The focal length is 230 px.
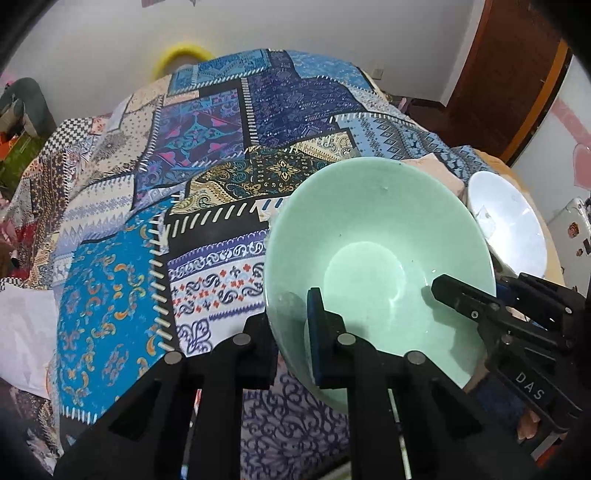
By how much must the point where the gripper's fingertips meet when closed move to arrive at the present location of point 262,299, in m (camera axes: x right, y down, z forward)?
(-0.023, 0.006, 0.019)

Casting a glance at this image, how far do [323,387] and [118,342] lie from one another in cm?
17.5

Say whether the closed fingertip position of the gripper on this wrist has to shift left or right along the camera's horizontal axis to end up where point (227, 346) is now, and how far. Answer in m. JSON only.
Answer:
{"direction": "left", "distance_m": 0.025}

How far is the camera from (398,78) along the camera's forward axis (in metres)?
1.306

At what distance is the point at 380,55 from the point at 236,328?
5.734 ft

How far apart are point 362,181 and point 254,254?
0.089m

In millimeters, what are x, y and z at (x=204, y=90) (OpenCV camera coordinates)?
(-207, -335, 401)

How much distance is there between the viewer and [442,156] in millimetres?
250

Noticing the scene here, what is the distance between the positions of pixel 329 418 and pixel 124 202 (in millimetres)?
378

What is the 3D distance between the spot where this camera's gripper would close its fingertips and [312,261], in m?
0.024

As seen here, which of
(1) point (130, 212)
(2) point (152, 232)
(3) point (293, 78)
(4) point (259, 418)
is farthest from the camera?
(3) point (293, 78)

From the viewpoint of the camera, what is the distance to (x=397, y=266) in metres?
0.151

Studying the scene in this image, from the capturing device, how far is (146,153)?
32.3 centimetres

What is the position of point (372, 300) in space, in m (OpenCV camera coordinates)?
(0.051, 0.041, 0.140)

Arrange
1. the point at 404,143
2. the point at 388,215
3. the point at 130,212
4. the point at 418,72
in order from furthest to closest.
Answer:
the point at 418,72 > the point at 404,143 > the point at 130,212 > the point at 388,215

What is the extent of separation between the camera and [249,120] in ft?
1.218

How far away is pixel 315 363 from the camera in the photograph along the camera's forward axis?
0.071m

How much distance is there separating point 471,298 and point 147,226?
0.259m

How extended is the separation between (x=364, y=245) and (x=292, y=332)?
86 millimetres

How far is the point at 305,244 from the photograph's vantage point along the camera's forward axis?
0.414 feet

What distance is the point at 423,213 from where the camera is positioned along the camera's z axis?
0.142m

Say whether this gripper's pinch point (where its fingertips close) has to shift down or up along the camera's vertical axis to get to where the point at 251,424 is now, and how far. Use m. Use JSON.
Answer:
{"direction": "down", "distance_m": 0.086}

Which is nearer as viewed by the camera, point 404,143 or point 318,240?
point 318,240

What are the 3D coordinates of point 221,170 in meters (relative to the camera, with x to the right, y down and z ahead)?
(-0.087, -0.079, 0.247)

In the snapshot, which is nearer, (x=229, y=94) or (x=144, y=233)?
(x=144, y=233)

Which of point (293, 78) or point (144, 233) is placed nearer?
point (144, 233)

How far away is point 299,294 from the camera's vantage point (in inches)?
4.54
